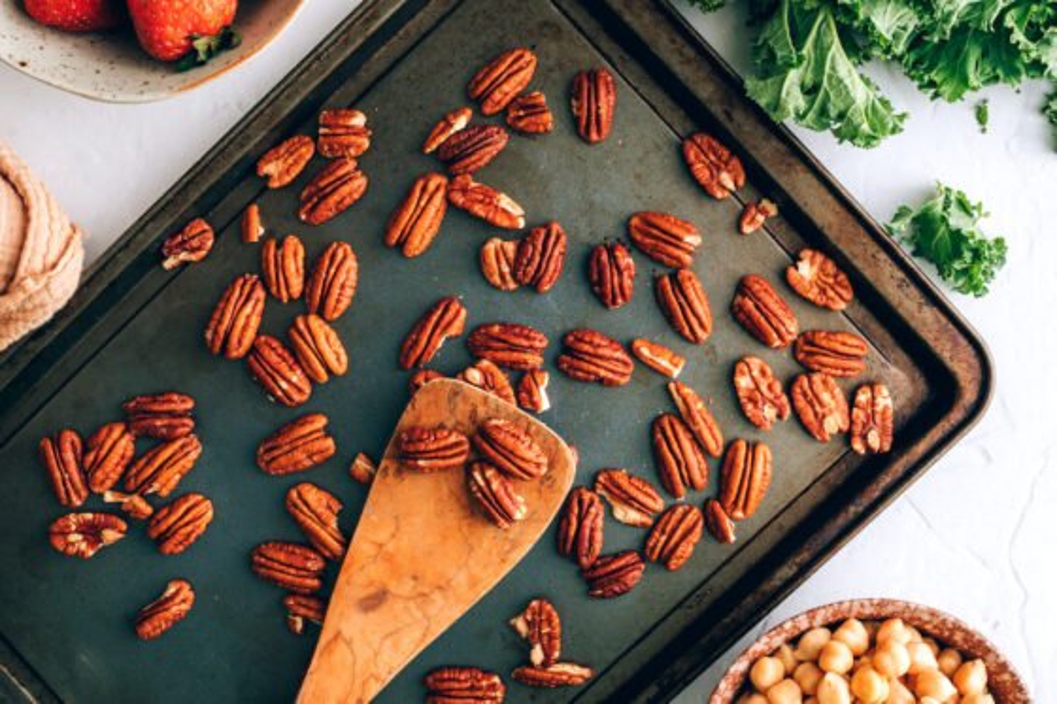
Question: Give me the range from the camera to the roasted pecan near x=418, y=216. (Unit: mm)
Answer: 622 mm

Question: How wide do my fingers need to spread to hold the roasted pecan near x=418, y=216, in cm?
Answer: 1.7 cm

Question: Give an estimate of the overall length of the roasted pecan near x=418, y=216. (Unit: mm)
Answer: 32 mm

